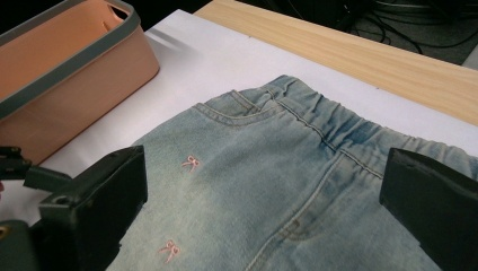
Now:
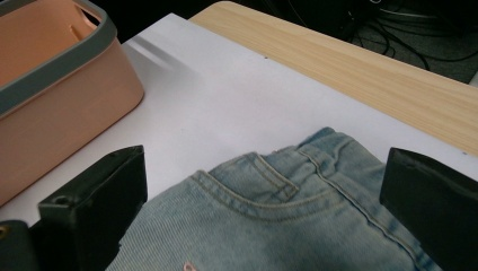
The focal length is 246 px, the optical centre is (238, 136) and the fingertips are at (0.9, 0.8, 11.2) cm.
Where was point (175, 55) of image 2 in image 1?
[182, 40]
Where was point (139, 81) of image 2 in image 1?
[155, 59]
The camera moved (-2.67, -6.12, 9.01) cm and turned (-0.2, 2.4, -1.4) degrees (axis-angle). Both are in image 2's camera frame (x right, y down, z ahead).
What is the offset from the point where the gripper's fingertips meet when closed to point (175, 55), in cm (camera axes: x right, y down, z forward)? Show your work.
Match in image 1: (182, 40)
Lens distortion: small, but the point shifts too little to triangulate reliably
Depth ≈ 31.7 cm
Right of the camera = (x − centre x) × depth ÷ focal length = (175 − 238) × 31.7 ÷ 246 = -8.1 cm
Down from the camera = (y − centre y) × depth ÷ focal length = (55 − 136) × 31.7 ÷ 246 = -10.4 cm
From the fingertips = (right, down, depth) − fingertips = (-8.1, -10.4, 31.7) − (0.9, 0.8, 11.2) = (-9.0, -11.2, 20.5) cm
Would the fingertips close on that exact spot? no
